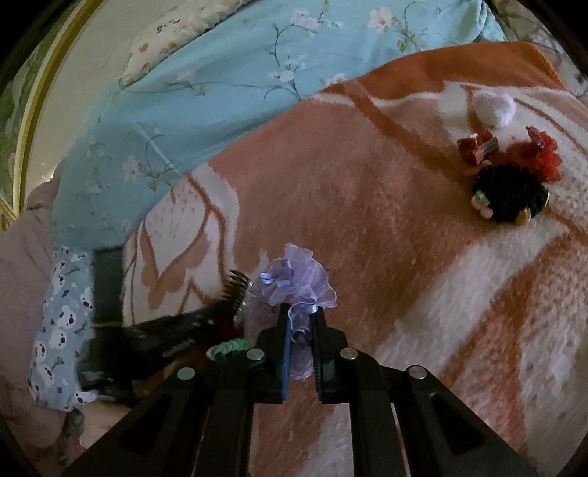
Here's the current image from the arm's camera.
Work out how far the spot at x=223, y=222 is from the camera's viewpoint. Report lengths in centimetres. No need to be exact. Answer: 35 centimetres
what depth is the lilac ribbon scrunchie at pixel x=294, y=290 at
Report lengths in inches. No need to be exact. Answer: 5 inches
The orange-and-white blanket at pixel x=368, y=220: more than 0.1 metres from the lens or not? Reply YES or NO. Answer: YES
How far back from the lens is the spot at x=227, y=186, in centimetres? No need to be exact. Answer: 35 centimetres
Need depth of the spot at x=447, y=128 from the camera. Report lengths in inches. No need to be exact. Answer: 7 inches
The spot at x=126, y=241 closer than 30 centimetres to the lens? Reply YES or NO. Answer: NO
